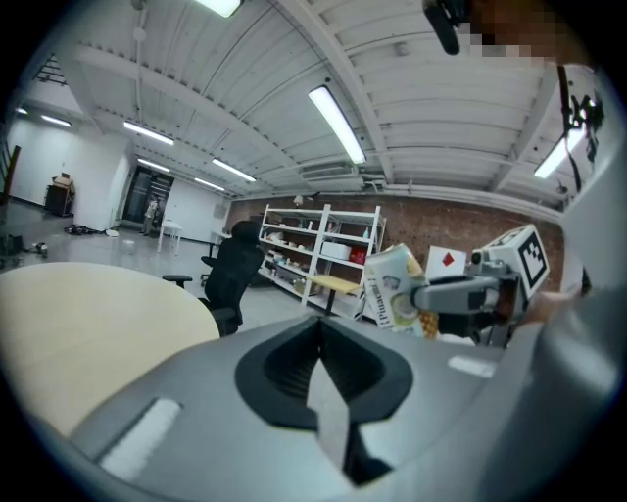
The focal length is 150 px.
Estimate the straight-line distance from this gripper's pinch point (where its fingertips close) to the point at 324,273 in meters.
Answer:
3.06

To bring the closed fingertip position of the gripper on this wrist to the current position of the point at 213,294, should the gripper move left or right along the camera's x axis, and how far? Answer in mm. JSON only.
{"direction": "left", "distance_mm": 801}

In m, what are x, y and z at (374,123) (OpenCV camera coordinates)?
(0.700, -1.410, 1.362)

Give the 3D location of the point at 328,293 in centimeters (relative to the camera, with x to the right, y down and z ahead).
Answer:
(29.7, 106.9, 303.0)

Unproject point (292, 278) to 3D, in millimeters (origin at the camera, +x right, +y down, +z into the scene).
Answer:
(-525, 833, 3381)

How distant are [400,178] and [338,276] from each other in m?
2.33

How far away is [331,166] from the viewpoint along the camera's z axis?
101.62 inches

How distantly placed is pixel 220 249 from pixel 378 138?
2165mm

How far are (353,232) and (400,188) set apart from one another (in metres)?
1.23

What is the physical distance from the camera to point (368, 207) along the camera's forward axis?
2840 millimetres

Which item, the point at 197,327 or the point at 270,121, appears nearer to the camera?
the point at 197,327

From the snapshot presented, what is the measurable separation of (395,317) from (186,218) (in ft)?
21.41

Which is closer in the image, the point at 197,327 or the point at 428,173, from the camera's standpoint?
the point at 197,327

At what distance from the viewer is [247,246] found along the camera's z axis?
1052 millimetres

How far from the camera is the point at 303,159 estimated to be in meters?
2.79

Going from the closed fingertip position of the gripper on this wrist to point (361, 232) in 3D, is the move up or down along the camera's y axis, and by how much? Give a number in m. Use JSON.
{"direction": "up", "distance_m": 0.270}

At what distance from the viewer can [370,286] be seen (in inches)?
6.28

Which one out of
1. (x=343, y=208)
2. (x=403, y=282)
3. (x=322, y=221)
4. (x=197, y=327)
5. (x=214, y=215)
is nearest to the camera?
(x=403, y=282)

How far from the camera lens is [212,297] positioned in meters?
0.99

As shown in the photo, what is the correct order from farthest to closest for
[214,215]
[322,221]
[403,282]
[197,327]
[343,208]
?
1. [214,215]
2. [343,208]
3. [322,221]
4. [197,327]
5. [403,282]

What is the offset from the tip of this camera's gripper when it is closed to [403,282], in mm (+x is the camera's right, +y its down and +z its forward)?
(87, -11, 31)

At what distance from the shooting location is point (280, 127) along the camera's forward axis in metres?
1.95

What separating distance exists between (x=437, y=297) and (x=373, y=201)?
302.9 cm

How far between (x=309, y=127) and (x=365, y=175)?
50.81 inches

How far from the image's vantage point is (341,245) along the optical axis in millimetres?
2409

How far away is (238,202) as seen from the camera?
5.64 meters

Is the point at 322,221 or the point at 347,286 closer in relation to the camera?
the point at 347,286
